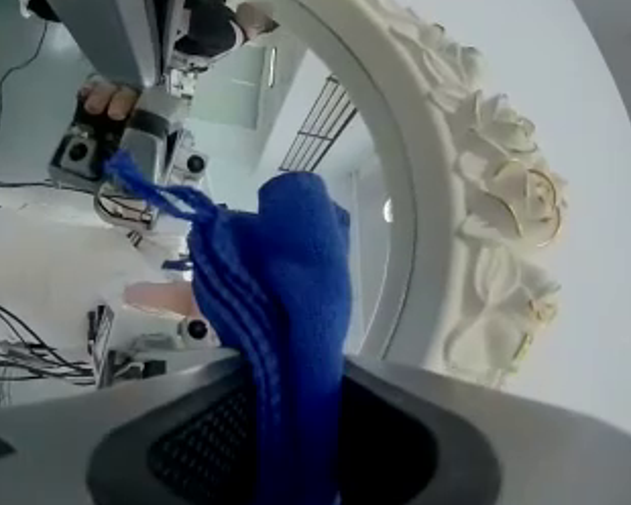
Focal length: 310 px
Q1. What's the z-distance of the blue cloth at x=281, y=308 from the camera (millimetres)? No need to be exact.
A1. 95

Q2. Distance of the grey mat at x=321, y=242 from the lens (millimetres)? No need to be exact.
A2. No grey mat in view

